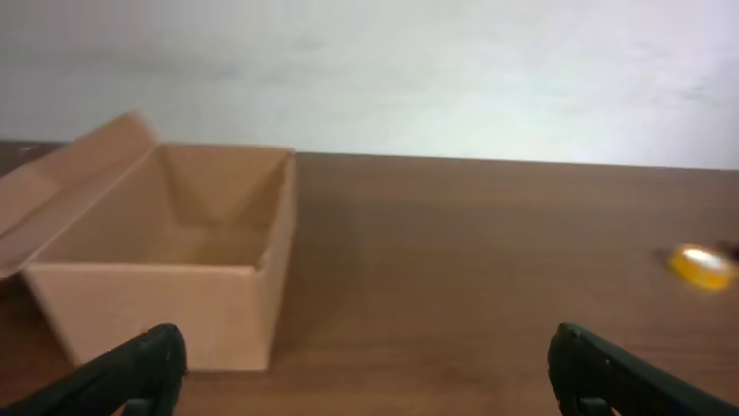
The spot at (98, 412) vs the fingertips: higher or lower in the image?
lower
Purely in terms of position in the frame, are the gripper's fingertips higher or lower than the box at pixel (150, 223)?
lower
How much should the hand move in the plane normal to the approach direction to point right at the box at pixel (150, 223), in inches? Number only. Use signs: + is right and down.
(-8.7, 4.1)
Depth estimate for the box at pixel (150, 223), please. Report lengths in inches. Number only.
14.7
